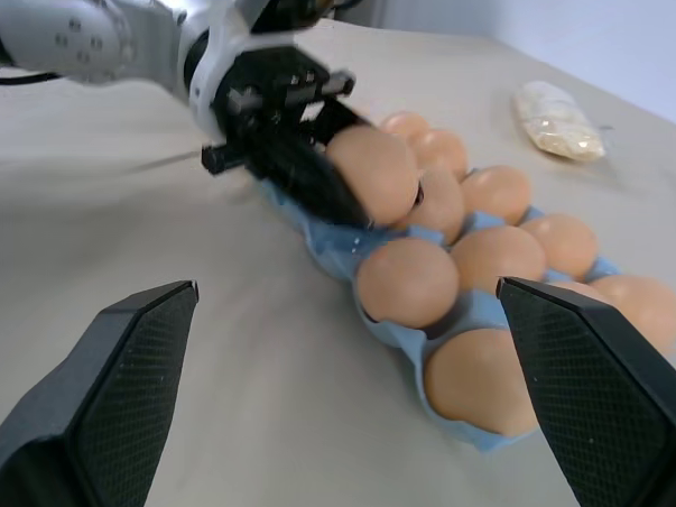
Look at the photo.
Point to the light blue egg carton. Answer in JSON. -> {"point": [332, 255]}
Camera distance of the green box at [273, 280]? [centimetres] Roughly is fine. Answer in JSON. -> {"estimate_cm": null}
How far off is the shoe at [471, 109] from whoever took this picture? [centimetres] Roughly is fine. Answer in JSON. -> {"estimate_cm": null}
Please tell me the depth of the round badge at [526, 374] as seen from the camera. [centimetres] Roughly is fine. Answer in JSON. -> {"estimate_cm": null}
